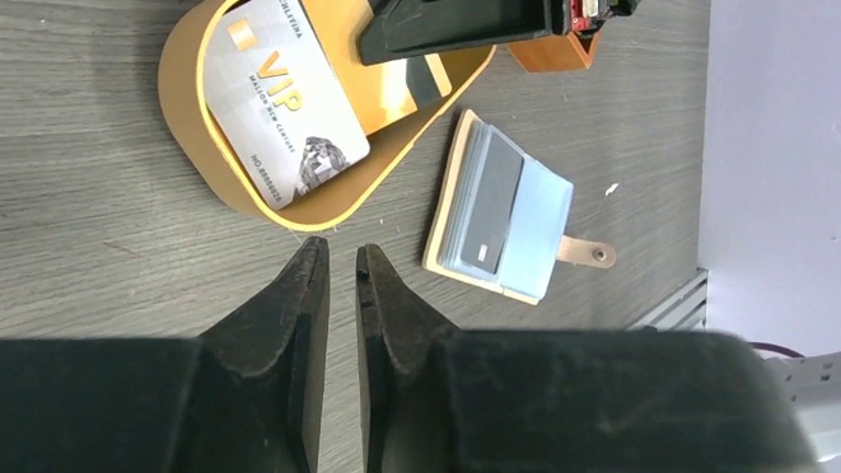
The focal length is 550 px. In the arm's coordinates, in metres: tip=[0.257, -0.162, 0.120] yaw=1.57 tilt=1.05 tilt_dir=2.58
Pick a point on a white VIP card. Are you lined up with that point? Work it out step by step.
White VIP card: pixel (279, 107)
Where the gripper would land if lowered straight down: (167, 216)
Gap right in the image ≈ 0.040 m
Gap up in the image ≈ 0.045 m
Image right, in the arm's axes = (cos(yaw), sin(yaw)) = (cos(1.57), sin(1.57)) = (0.001, 1.000)
Image up, in the arm's axes = (-sin(yaw), cos(yaw)) = (-1.000, 0.001)
Move = gap right × image right + gap up × image up = 0.040 × (0.001, 1.000) + 0.045 × (-1.000, 0.001) = (-0.045, 0.040) m
Target = tip + move = (0.257, -0.162) + (-0.045, 0.040) = (0.212, -0.122) m
Length of the move = √((-0.045)² + 0.040²) = 0.060 m
Lined up (within 0.02 m)? 0.060 ≥ 0.02, so no
